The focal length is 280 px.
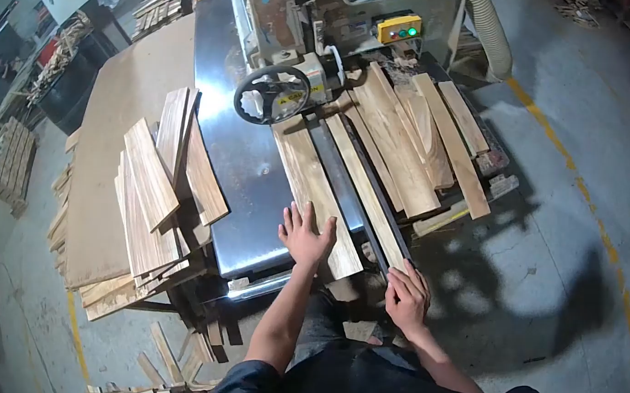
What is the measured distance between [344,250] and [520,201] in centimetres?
142.9

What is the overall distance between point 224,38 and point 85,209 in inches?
39.12

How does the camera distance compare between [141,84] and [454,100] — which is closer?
[454,100]

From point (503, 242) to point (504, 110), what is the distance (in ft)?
3.52

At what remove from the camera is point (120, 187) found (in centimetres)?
82.9

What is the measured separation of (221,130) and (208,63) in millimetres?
403

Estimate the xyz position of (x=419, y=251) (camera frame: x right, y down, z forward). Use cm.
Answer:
(56.7, 31.2, 144.7)

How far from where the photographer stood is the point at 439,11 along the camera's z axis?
0.79 m

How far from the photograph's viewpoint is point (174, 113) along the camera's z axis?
2.978ft

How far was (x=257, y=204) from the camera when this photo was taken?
2.514 feet

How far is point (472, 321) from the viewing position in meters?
1.29

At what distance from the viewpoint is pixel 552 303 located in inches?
47.00

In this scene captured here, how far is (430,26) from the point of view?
0.82m

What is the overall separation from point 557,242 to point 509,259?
0.40 meters

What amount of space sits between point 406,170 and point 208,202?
1.839 ft

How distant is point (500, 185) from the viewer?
0.73m

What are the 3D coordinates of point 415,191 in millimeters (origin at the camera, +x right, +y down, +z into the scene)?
(254, -9, 681)

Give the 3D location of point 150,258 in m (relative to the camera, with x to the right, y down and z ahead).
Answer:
(-0.465, 0.183, 0.687)

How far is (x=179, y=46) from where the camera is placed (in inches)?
46.65
